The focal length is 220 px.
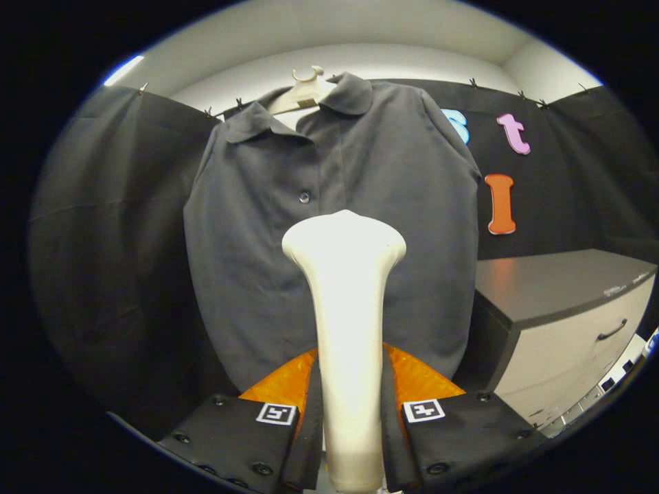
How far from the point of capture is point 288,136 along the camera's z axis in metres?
0.29

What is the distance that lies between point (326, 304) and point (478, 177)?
0.863ft

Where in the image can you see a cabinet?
[566,322]

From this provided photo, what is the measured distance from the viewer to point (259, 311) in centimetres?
30.5

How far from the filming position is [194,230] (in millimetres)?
310

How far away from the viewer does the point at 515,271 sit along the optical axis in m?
0.31

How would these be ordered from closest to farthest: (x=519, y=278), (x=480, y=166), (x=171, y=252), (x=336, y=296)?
1. (x=336, y=296)
2. (x=519, y=278)
3. (x=171, y=252)
4. (x=480, y=166)

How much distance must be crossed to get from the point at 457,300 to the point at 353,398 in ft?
0.71

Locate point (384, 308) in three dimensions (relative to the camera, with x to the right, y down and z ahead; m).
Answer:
(0.071, 0.092, 0.277)

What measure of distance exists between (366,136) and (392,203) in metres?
0.12

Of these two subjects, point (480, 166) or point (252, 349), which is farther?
point (480, 166)

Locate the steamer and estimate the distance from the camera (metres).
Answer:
(347, 309), 0.121 metres

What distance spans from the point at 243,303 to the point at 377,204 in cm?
24.9

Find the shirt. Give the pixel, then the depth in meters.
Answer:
[274,233], 0.307 meters

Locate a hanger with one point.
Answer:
[304,92]

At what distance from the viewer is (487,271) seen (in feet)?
1.13

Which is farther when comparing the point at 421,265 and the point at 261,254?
the point at 261,254

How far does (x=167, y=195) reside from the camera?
0.70 metres

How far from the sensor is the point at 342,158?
29.0 centimetres

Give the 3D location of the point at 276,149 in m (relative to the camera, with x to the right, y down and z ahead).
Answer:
(-0.083, -0.170, 0.306)

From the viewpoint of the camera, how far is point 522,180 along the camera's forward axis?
752mm
